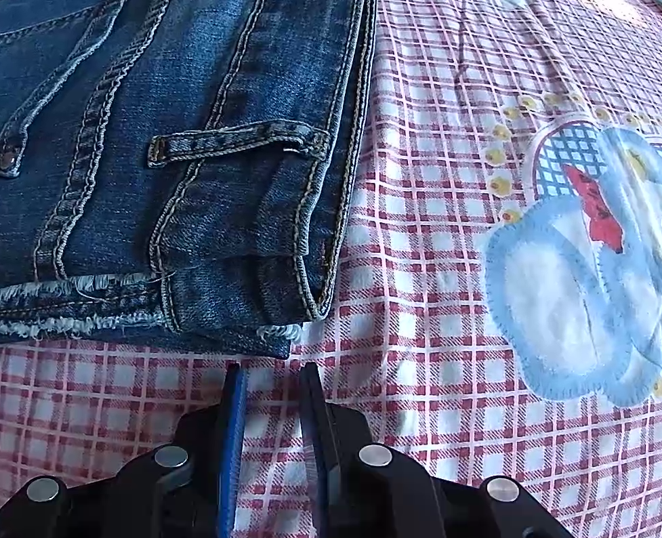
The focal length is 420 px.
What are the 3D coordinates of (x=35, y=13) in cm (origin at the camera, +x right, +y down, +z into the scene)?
(-19.9, -18.5, 19.8)

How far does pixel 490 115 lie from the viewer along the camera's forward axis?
0.188 m

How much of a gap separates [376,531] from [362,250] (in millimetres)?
103

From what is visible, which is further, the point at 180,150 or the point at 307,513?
the point at 180,150

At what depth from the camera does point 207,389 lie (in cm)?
12.9

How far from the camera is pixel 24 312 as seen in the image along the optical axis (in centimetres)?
12.4

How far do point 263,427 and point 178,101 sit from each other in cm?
12.6

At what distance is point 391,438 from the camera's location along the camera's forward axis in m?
0.126

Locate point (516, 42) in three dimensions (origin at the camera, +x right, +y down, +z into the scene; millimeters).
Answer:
(117, -136, 210)

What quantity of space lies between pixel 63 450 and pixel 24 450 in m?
0.019

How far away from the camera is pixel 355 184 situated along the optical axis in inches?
6.55

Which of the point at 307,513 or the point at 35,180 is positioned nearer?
the point at 307,513

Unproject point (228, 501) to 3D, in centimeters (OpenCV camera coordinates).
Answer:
(-1.8, 4.4, 6.9)

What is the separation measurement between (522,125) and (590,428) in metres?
0.142

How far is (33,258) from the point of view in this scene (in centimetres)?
12.7

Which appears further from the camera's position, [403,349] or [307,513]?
[403,349]

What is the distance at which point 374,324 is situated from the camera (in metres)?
0.142

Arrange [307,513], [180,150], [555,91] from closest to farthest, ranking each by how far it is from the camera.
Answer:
[307,513] → [180,150] → [555,91]

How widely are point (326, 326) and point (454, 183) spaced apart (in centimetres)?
8.4

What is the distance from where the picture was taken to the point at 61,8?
0.652 ft

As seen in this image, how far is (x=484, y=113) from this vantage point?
18.8 centimetres

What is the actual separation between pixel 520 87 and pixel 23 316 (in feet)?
0.842

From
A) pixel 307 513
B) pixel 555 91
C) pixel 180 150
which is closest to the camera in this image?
pixel 307 513
